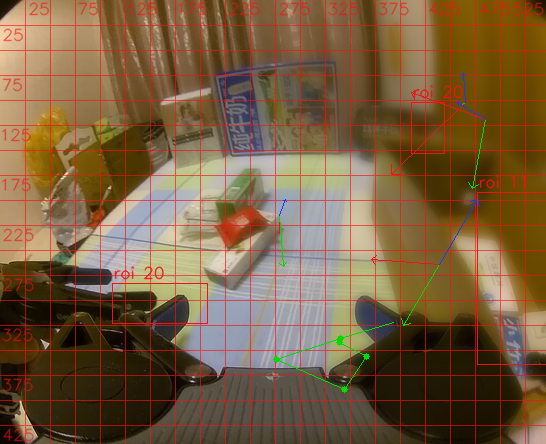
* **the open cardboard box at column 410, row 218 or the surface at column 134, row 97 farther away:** The surface at column 134, row 97.
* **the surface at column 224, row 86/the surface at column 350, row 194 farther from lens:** The surface at column 224, row 86.
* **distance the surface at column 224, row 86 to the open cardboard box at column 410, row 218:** 507 mm.
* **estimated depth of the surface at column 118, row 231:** 434 mm.
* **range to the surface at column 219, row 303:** 280 mm.
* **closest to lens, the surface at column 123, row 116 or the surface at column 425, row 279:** The surface at column 425, row 279.
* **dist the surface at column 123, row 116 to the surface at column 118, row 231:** 1140 mm.
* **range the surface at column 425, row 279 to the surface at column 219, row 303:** 214 mm.
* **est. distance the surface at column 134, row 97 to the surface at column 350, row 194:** 1778 mm.
